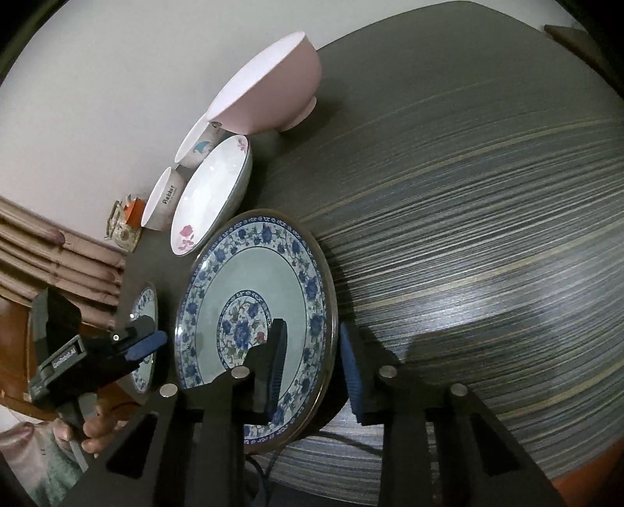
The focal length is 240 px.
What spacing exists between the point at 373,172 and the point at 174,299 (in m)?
0.304

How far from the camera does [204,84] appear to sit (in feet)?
1.204

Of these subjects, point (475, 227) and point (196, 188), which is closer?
point (475, 227)

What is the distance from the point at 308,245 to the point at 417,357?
0.091 metres

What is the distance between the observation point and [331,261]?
16.5 cm

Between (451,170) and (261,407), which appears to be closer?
(261,407)

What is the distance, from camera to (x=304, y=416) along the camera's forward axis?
4.34 inches

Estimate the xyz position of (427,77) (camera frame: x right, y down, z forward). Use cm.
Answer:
(11.3, -18.1, 16.0)

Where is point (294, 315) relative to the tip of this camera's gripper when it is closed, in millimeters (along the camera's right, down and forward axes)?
(-12, -2, 27)

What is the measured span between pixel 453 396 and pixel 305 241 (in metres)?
0.118

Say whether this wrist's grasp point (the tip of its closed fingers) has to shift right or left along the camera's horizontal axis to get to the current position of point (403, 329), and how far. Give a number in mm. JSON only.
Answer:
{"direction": "right", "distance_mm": 50}

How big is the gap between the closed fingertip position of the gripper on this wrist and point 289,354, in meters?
0.033

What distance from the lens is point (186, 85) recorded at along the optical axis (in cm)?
35.6

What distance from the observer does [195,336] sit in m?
0.222

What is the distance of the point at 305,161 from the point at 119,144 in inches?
24.18

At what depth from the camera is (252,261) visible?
20.0 centimetres

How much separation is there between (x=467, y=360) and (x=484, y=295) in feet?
0.113

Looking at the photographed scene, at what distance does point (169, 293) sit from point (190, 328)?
0.443 ft

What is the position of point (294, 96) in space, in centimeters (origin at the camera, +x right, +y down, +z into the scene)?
(-1.6, -15.7, 18.8)

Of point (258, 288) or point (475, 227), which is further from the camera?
point (258, 288)

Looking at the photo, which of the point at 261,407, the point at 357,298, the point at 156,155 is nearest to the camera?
the point at 261,407

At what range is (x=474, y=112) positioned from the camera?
12.6cm

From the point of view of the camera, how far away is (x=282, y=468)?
13.2 cm

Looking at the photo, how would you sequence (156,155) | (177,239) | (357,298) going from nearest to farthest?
(357,298), (177,239), (156,155)

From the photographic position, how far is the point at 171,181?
321 mm

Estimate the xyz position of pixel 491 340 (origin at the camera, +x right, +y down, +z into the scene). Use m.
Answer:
(0.091, 0.039, 0.091)

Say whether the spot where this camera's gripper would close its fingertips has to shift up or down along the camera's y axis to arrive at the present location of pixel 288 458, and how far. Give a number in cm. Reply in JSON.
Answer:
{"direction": "down", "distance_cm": 10.5}
